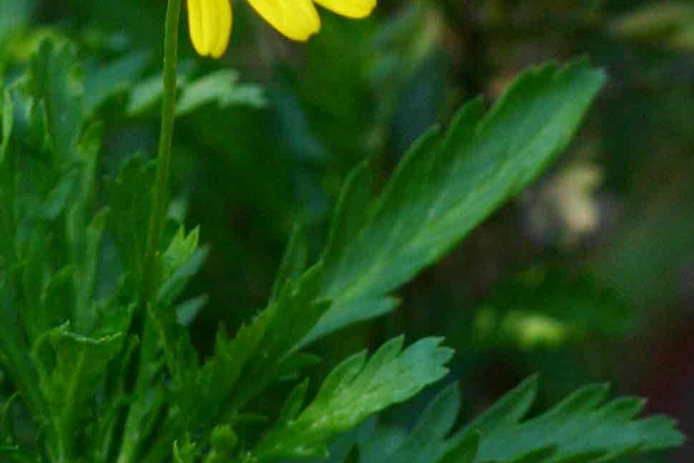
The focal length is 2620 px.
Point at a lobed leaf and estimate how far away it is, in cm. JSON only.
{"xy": [446, 189], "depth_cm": 36.2}
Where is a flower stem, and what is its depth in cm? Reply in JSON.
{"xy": [165, 134], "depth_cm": 31.0}
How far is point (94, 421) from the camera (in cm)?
35.8
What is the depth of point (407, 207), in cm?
36.3
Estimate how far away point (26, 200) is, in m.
0.36
